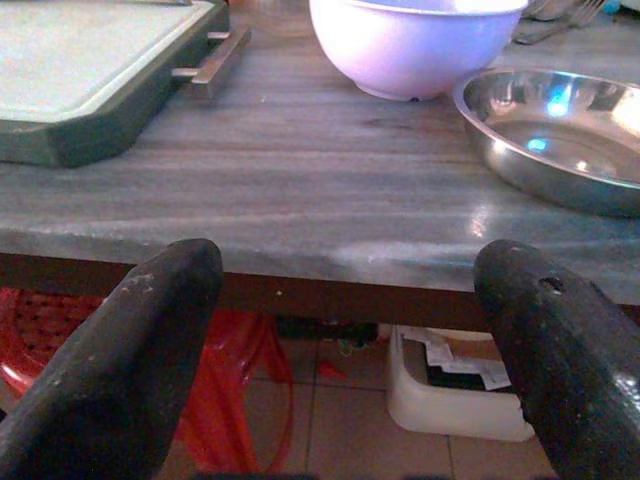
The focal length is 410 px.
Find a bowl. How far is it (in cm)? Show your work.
Location: (403, 49)
Edges: (323, 50), (500, 50)
Apparent size = 500 - 323 = 177 px
Physical size ≈ 10.8 cm
Depth = focal length * physical size / apparent size = 410 * 10.8 / 177 = 25.0 cm
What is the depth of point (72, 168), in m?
0.199
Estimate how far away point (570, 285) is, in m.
0.075
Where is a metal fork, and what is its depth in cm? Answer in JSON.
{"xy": [581, 17], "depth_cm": 47.5}
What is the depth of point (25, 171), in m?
0.196
